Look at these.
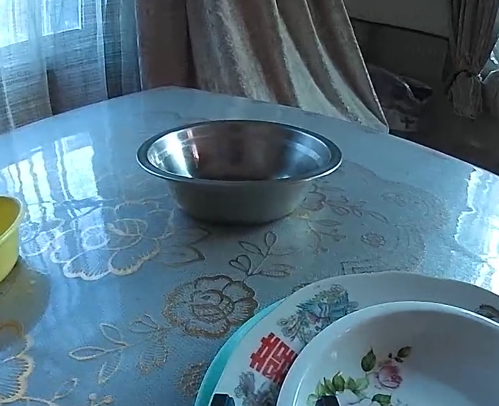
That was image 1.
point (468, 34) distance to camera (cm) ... 163
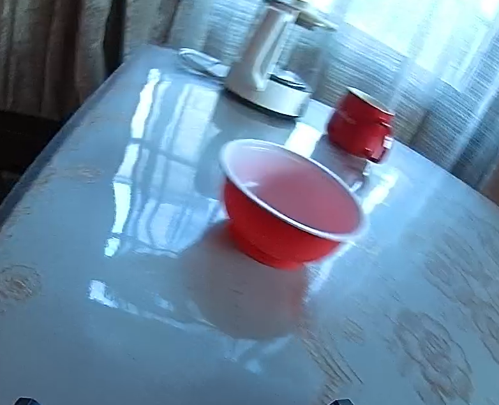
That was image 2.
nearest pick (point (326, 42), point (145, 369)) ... point (145, 369)
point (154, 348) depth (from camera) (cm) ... 18
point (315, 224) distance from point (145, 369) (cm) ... 19
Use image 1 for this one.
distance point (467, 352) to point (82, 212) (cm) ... 32
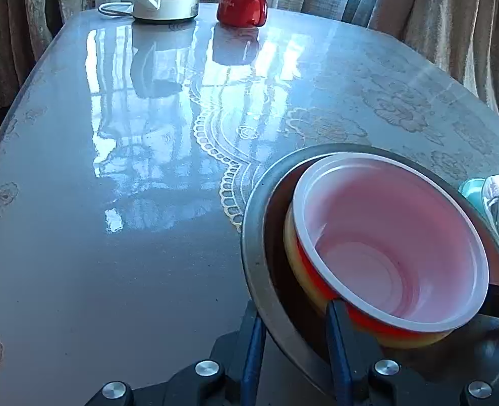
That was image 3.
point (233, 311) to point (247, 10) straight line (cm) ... 54
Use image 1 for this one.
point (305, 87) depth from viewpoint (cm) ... 119
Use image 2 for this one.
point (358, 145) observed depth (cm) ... 56
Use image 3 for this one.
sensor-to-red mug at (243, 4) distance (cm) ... 49
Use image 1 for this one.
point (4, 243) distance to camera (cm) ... 23
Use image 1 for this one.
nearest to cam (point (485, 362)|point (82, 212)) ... point (485, 362)
